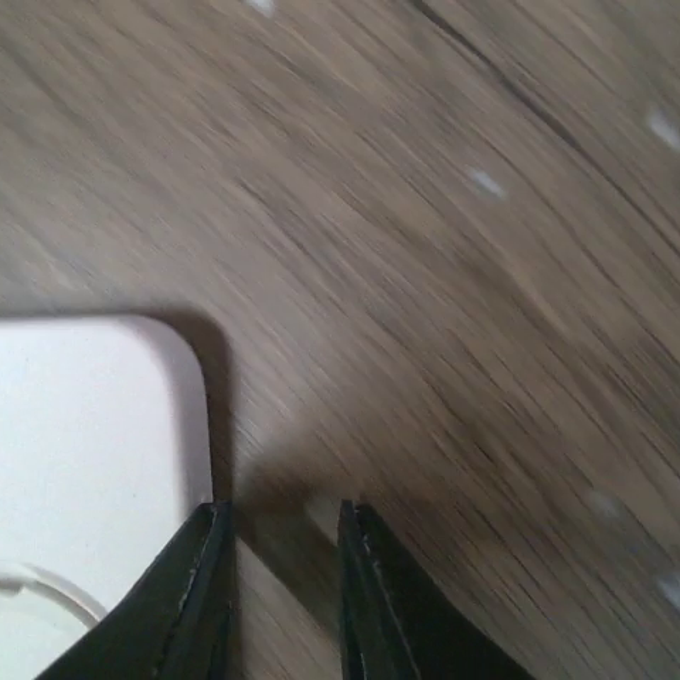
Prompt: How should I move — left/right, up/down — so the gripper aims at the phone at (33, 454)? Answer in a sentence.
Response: Along its own axes, the gripper should go toward the phone at (33, 454) by 0.048 m to the left and 0.009 m up.

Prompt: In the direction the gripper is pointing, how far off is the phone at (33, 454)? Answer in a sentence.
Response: Along the tool axis, the phone at (33, 454) sits beyond the tool tip by 0.011 m.

